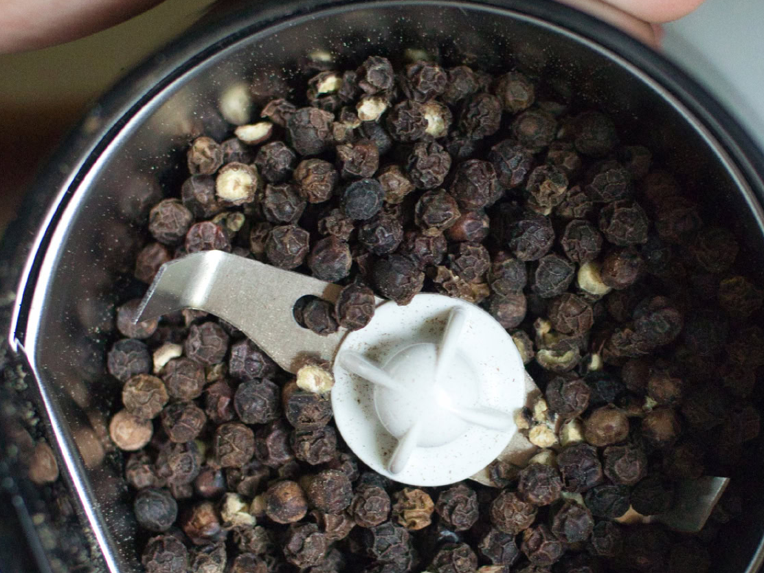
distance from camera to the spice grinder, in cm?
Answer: roughly 15.2 centimetres
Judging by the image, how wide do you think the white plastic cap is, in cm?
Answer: roughly 2.1 centimetres
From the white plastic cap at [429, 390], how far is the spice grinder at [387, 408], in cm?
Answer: roughly 0.6 centimetres
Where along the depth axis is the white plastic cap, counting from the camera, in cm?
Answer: roughly 14.9 centimetres
